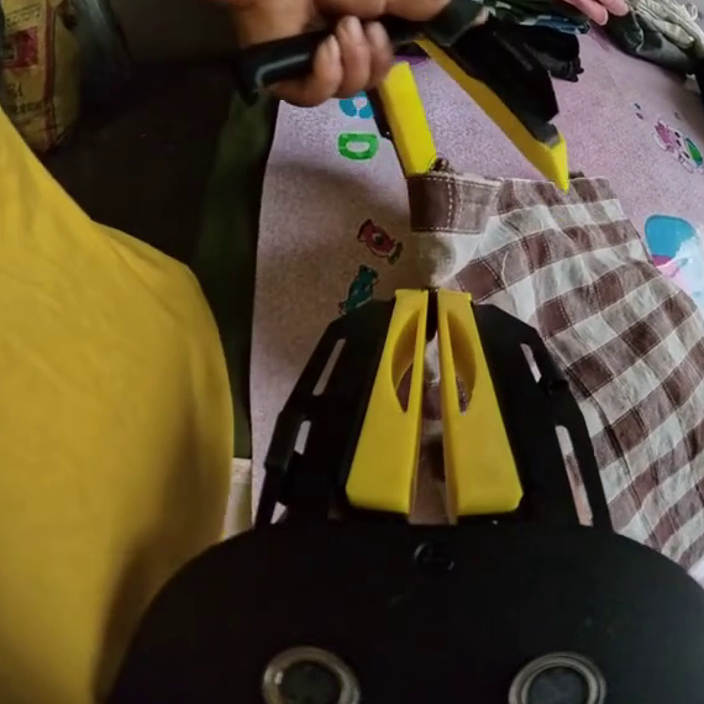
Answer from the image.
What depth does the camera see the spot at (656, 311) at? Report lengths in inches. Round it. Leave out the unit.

9

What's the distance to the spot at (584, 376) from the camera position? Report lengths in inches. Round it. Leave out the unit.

8

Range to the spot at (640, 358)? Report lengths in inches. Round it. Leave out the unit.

8

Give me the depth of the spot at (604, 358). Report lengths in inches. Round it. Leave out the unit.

8

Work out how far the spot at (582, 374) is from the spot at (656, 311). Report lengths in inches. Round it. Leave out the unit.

4

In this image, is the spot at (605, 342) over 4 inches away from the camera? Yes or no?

yes

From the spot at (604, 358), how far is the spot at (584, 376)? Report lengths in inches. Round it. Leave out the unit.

1

